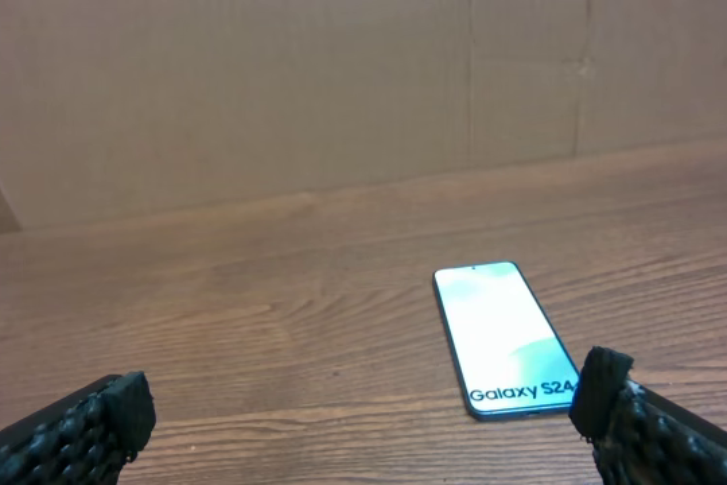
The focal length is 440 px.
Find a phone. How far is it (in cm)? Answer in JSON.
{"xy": [517, 372], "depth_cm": 28.8}
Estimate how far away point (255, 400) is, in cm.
30.9
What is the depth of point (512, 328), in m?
0.324
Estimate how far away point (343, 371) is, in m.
0.321
